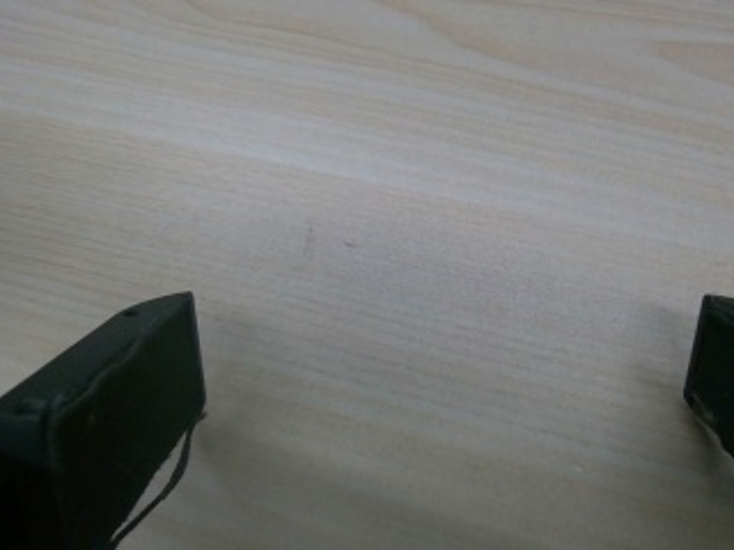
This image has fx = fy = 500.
<question>Depth estimate for the spot at (63, 294), please. Use cm.</question>
<answer>12.3cm</answer>
<question>Give me the direct distance from the spot at (69, 218) to the spot at (212, 370). Use cm.</question>
<answer>5.9cm</answer>
<question>how far away is the spot at (251, 445) from the camera in this shot
Use cm.</question>
<answer>10.5cm</answer>
<question>Need depth of the spot at (69, 218) from the camera. Use cm.</question>
<answer>13.3cm</answer>
<question>For this image, is the spot at (505, 344) less than 5cm away from the camera? Write 1 for yes and 0 for no.</question>
<answer>0</answer>
<question>Which is closer to the camera if you compare the spot at (212, 370) and the spot at (184, 388)?</question>
<answer>The spot at (184, 388)</answer>
<question>Tell me how far into the scene the spot at (691, 503) sits, measured from the camera. Use cm.</question>
<answer>9.1cm</answer>
<question>how far the spot at (251, 445) from the spot at (691, 503)
Use cm.</question>
<answer>8.7cm</answer>
